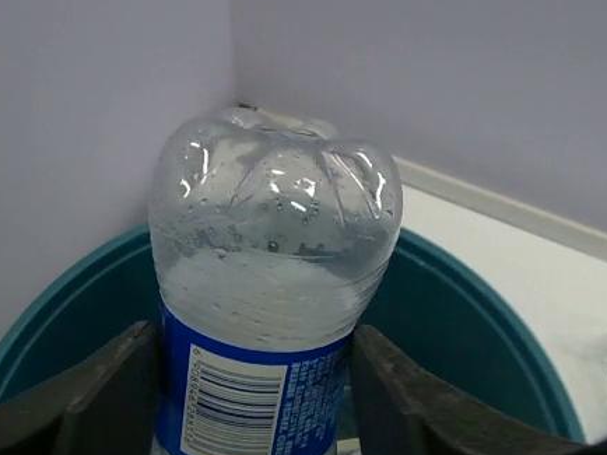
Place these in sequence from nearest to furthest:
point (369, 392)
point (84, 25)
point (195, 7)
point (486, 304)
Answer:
point (369, 392)
point (486, 304)
point (84, 25)
point (195, 7)

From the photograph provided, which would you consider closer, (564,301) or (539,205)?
(564,301)

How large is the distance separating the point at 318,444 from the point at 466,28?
470mm

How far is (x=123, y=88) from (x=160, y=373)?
0.41m

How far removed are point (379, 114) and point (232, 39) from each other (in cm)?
19.0

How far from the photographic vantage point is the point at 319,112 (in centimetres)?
67.5

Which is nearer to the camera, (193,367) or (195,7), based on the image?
(193,367)

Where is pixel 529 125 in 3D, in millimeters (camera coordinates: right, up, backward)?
(226, 101, -566)

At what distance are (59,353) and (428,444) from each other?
0.698 feet

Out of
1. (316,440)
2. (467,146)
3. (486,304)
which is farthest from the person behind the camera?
(467,146)

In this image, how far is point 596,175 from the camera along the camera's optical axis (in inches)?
22.62

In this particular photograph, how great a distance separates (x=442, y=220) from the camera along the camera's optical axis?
62.0 cm

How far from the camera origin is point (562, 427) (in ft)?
0.70

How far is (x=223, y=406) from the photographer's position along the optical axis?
0.13 meters

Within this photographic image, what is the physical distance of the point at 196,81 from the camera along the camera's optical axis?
0.61m

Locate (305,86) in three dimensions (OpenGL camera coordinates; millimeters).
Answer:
(2, 162, -652)

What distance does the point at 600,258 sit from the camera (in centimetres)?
60.7

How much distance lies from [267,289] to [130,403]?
0.04 m

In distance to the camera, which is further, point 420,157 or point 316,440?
point 420,157

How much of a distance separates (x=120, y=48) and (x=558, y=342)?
488mm

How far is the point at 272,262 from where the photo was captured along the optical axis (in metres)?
0.12

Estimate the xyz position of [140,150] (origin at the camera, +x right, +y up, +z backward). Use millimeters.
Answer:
(-164, 77, -552)

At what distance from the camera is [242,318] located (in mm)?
124
